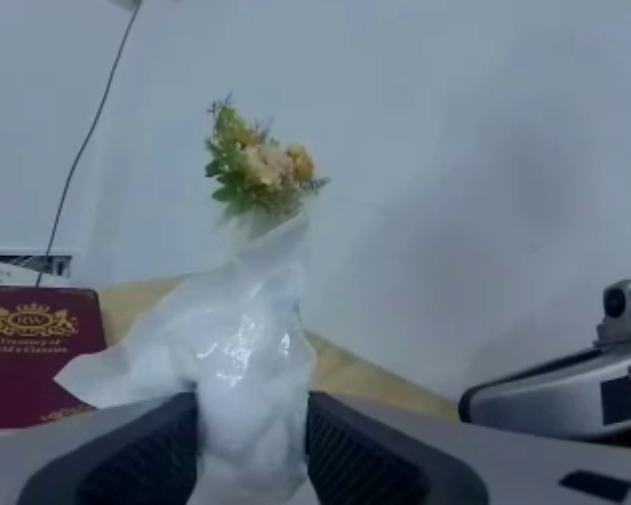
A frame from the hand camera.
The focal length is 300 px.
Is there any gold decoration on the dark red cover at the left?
Yes, there is.
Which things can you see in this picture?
I can see a white plastic bag or packet between the gripper's jaws, a dark red book, a bunch of flowers, a thin dark cable, a wooden surface, a pale wall, and part of a grey device at the right.
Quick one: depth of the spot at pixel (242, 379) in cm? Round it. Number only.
9
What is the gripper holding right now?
It is holding a crumpled, shiny white plastic bag or packet.
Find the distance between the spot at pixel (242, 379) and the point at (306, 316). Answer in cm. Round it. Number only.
44
